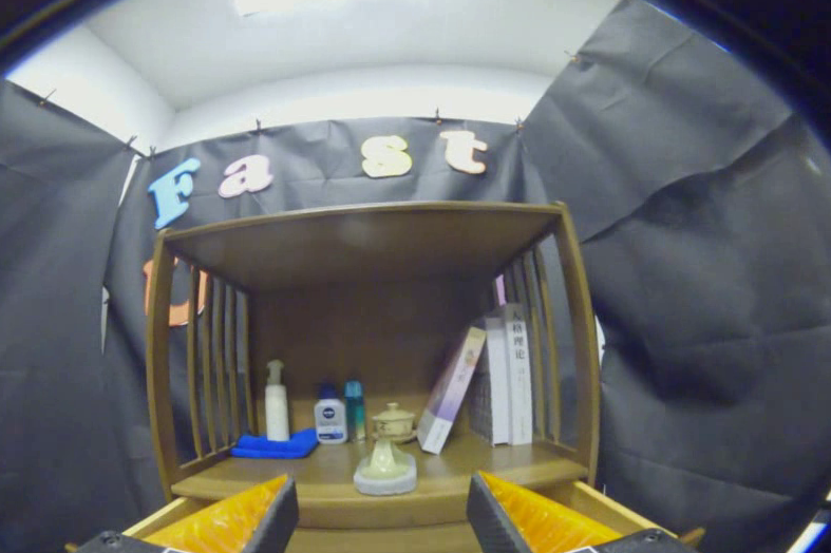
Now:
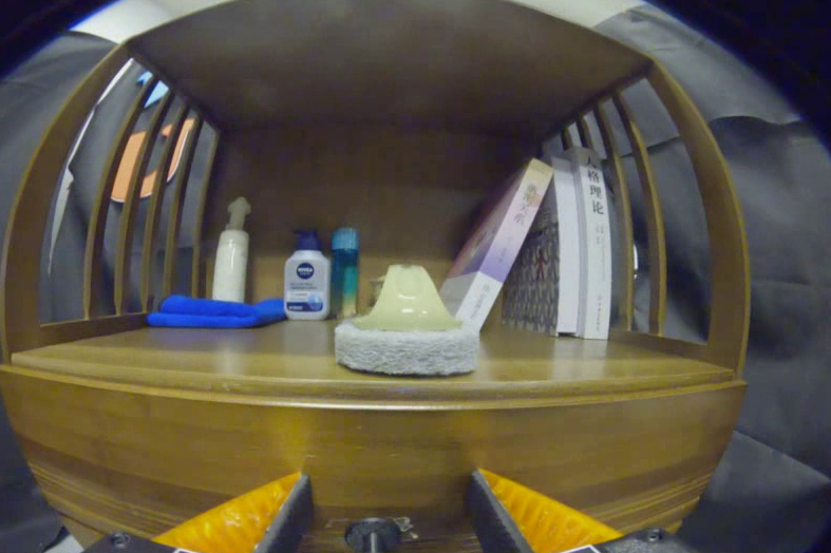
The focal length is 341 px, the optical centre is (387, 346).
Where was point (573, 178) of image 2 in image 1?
[502, 333]
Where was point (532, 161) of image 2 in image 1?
[471, 329]
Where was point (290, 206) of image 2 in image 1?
[311, 358]
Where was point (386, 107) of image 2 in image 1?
[369, 276]
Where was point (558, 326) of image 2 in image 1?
[494, 440]
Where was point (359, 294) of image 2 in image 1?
[367, 425]
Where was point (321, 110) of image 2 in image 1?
[321, 281]
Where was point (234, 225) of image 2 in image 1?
[274, 380]
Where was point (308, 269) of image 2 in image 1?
[331, 412]
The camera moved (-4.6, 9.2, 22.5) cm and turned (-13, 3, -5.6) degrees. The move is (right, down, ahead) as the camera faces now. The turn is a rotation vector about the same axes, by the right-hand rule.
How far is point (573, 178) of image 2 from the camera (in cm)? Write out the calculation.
Same point in image 1: (502, 333)
Lens distortion: too large to triangulate
Estimated depth ≈ 29.9 cm
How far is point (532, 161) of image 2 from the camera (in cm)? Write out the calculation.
Same point in image 1: (471, 329)
Lens distortion: too large to triangulate
Estimated depth ≈ 29.1 cm
